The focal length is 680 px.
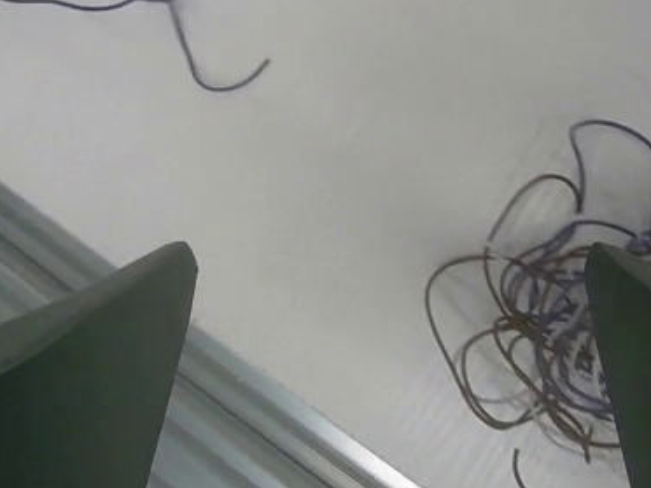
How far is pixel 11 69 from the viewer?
1.336 ft

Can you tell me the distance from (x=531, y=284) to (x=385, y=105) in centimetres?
10.7

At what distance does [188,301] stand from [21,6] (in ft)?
1.050

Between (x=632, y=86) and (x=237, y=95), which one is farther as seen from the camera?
(x=237, y=95)

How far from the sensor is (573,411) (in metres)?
0.301

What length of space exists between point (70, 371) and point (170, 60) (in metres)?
0.293

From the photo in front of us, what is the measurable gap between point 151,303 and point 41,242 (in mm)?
298

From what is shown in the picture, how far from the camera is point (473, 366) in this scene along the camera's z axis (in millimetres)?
316

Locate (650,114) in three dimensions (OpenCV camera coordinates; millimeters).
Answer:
(141, -56, 282)

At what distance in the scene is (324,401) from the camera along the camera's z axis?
13.56 inches

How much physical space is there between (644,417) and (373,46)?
0.809ft

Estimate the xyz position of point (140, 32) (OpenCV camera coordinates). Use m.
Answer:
(-0.098, -0.115, 0.374)

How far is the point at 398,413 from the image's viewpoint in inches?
13.02

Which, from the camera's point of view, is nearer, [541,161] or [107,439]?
[107,439]

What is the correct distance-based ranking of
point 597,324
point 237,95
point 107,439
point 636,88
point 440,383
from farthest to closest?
1. point 237,95
2. point 440,383
3. point 636,88
4. point 597,324
5. point 107,439

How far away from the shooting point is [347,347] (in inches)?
13.33

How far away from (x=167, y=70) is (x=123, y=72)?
1.07 inches

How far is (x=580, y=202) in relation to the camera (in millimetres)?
295

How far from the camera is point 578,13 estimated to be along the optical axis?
29.1 centimetres

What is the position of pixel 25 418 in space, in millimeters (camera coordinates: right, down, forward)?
(-37, 21, 92)

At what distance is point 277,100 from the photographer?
346 millimetres

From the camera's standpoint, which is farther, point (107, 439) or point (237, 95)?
point (237, 95)

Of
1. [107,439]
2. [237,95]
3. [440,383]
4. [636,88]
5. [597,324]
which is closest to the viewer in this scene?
[107,439]
